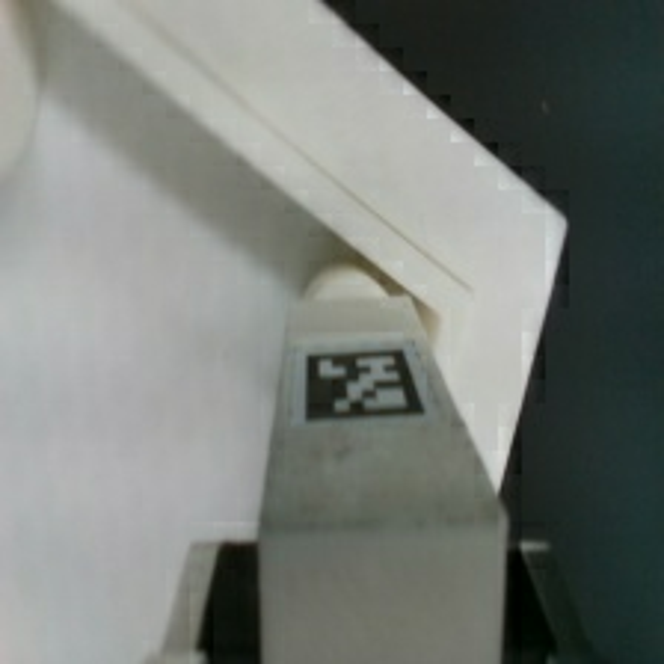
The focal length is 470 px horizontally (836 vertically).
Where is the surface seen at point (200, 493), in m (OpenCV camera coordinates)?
(-0.044, 0.030, 0.151)

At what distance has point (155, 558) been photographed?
152 millimetres

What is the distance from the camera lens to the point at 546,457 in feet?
0.533

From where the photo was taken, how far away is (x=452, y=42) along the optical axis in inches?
5.81

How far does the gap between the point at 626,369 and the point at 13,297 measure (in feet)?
0.653

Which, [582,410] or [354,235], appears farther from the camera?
[582,410]

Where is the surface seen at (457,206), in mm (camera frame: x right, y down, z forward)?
(32, -18, 123)

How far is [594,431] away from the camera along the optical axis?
16.3 centimetres

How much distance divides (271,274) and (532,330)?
0.077m

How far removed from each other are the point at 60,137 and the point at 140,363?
44 mm

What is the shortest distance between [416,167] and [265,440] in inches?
2.72

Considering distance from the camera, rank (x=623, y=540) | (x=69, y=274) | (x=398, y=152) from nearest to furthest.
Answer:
(x=398, y=152)
(x=69, y=274)
(x=623, y=540)

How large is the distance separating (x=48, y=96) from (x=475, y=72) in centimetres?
12.9

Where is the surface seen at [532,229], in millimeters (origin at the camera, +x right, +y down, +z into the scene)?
(52, -15, 126)

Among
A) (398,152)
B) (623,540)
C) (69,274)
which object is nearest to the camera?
(398,152)

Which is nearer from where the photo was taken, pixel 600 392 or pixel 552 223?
pixel 552 223

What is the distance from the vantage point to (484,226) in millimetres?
125

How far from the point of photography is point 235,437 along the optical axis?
15.1 cm

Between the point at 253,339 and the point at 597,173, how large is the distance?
117 mm

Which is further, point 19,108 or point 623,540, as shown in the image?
point 623,540

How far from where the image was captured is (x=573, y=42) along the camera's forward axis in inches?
5.94

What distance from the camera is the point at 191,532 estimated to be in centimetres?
15.2

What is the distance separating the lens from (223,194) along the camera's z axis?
0.472 ft
